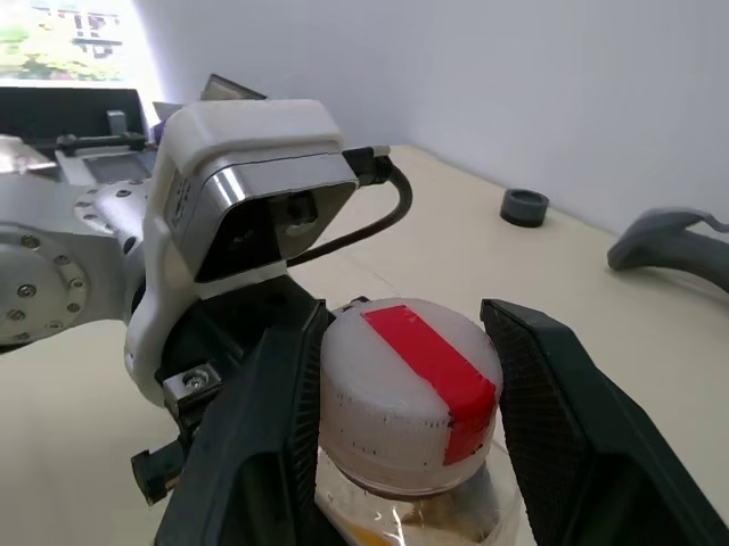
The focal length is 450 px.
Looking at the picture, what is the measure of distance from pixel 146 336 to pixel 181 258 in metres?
0.03

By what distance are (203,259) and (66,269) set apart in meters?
0.09

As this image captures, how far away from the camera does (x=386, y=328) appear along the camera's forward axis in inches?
3.73

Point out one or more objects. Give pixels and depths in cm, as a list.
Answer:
- whitish cap [410, 388]: 8.0 cm

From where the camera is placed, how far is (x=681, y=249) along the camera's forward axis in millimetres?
504

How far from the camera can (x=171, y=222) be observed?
0.393 feet

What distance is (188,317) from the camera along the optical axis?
0.15 metres

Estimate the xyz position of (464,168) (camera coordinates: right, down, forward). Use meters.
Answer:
(0.218, -0.199, 0.870)

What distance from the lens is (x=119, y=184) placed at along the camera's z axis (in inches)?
7.68

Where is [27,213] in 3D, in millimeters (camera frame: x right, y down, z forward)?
(-122, -22, 168)

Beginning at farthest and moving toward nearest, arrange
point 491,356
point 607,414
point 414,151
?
1. point 414,151
2. point 491,356
3. point 607,414

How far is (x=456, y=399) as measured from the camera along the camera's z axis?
78mm

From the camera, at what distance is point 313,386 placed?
0.08 meters

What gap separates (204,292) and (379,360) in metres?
0.08

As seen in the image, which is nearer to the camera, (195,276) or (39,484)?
(195,276)

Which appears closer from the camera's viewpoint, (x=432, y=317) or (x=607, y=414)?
(x=607, y=414)

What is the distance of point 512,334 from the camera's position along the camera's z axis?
87 millimetres
